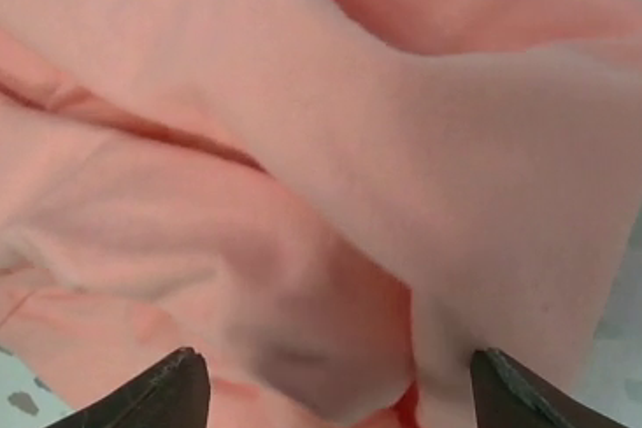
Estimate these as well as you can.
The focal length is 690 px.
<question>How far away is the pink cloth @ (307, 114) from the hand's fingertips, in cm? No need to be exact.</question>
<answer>5</answer>
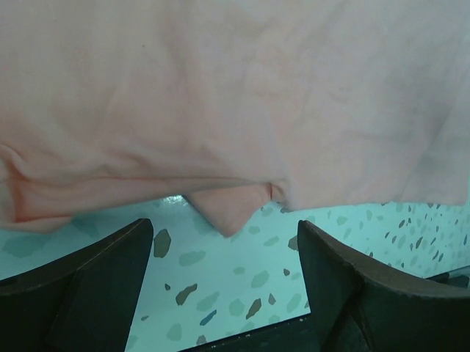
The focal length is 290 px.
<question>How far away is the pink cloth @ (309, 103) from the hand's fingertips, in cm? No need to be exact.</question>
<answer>14</answer>
